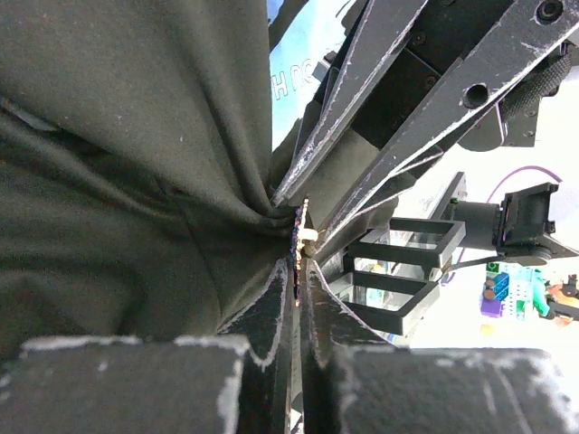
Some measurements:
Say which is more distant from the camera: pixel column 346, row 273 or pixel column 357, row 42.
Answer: pixel column 346, row 273
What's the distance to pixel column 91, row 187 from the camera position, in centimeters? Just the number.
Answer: 13
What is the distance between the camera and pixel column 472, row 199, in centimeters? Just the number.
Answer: 66
